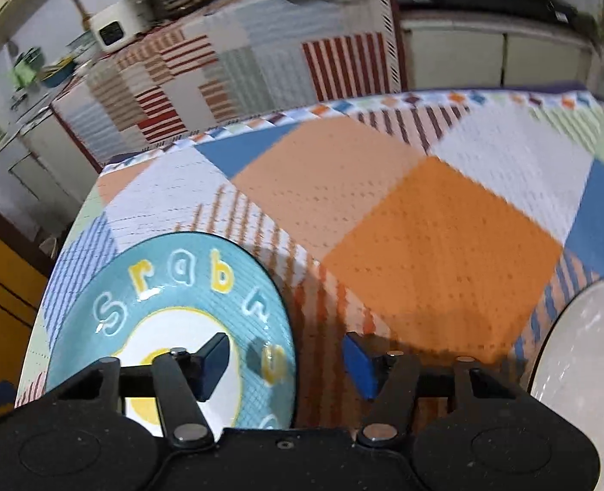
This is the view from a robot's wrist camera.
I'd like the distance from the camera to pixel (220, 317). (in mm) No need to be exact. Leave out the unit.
192
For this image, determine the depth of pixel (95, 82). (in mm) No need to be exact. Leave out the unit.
928
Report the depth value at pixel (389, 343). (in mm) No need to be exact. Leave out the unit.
165
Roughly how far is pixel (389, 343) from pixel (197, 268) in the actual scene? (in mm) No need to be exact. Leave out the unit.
131
